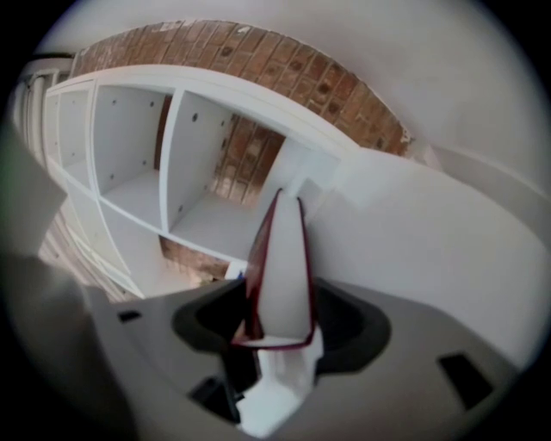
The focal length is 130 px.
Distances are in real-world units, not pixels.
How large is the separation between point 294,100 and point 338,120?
0.162 m

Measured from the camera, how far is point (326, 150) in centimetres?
15.0

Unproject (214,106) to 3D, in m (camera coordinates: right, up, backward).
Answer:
(-0.115, 0.201, -0.179)

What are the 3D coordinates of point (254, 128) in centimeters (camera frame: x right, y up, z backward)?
(-7.7, 28.6, -37.1)

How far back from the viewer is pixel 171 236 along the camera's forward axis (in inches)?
8.54

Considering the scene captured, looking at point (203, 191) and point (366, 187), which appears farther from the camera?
point (203, 191)

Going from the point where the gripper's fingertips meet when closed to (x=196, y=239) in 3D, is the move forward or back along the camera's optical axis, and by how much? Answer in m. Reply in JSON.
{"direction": "forward", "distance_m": 0.132}

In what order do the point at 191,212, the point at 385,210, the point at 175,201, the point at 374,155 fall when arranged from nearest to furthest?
1. the point at 385,210
2. the point at 374,155
3. the point at 175,201
4. the point at 191,212

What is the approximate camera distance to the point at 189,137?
0.164 meters

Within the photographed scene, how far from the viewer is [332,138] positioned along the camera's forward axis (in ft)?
0.453

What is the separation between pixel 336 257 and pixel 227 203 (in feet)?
1.134

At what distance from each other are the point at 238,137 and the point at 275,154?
13.8 cm

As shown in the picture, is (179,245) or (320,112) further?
(179,245)

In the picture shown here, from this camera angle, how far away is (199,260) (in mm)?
714

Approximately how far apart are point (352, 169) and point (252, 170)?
36.8 cm

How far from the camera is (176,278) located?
70.6 centimetres

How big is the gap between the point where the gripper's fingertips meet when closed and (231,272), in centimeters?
66.5

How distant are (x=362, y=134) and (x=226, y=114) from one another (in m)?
0.458

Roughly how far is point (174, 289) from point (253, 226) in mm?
799

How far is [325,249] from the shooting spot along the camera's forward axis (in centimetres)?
15.9

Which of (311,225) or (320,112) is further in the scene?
(320,112)

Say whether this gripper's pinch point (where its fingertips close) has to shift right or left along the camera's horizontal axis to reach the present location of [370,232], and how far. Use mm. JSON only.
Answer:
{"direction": "right", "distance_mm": 93}

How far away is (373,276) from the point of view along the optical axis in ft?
0.287

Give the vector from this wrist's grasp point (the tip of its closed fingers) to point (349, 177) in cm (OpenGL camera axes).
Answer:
(10.0, 10.4, -4.6)

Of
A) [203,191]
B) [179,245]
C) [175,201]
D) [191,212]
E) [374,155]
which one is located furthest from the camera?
[179,245]

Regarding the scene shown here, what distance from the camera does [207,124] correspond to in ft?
0.632

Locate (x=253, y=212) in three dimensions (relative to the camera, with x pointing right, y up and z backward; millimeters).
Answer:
(-80, 14, -417)
